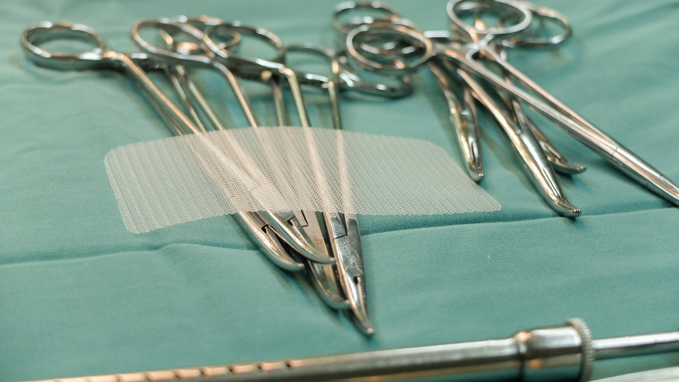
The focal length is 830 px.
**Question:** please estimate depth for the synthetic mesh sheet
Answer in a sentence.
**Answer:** The z-distance from the camera to the synthetic mesh sheet is 0.326 m.

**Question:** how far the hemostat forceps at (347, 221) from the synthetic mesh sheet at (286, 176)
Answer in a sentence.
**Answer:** A straight line from the hemostat forceps at (347, 221) to the synthetic mesh sheet at (286, 176) would be 0.035 m long.

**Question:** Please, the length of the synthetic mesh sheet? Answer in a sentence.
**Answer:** Physically, the synthetic mesh sheet is about 0.152 m in length.

